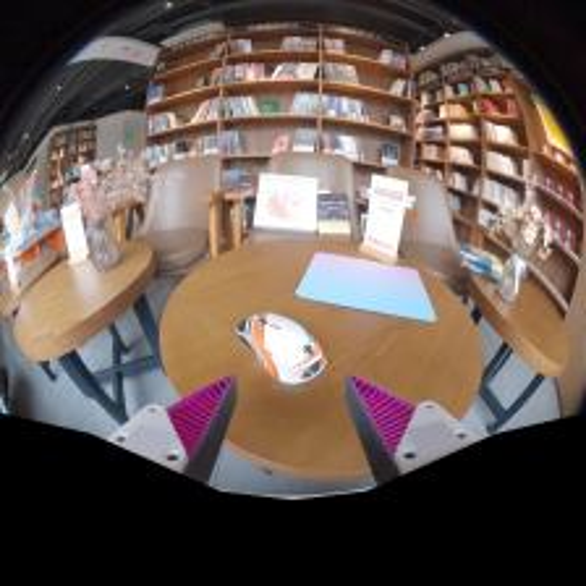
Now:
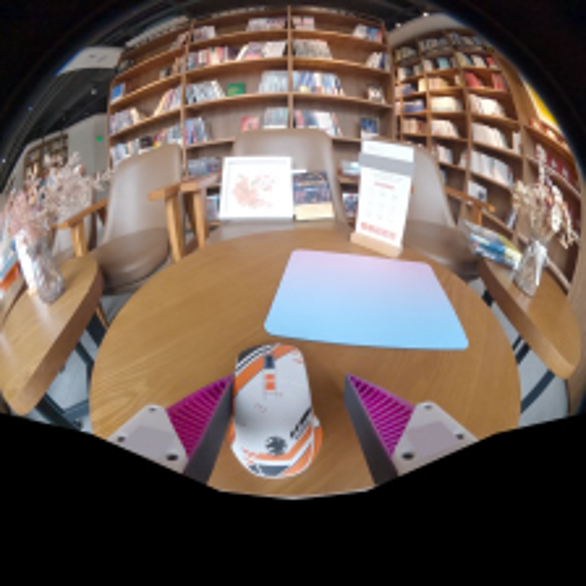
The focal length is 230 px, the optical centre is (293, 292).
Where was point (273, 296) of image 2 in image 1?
[301, 278]
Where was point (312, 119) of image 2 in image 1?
[338, 142]
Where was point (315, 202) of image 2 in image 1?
[335, 220]
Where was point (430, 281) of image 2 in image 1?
[414, 280]
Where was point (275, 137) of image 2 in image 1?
[305, 159]
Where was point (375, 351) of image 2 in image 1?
[365, 313]
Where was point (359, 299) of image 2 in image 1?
[359, 285]
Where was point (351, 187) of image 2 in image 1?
[365, 208]
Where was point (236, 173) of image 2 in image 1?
[270, 189]
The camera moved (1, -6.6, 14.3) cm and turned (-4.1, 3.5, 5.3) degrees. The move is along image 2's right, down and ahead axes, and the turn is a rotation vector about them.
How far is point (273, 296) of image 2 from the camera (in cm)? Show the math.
In image 1: (301, 278)
Lens distortion: small
With the camera's turn undone = (301, 278) rotated by (4.1, -3.5, -5.3) degrees = (285, 261)
Disparity in y = 261 - 296 = -35 px
Pixels from centre = 261 - 292 = -31 px
Depth = (focal length * move down - pixels from centre * move ahead) / disparity = (230 * (-6.6) - (-31) * 14.3) / (-35) = (-1518 - (-443.3)) / (-35) = -1074.7 / (-35) = 30.7 cm
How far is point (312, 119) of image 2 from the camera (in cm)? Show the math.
In image 1: (338, 142)
Lens distortion: too large to triangulate
Estimated depth ≈ 138.7 cm
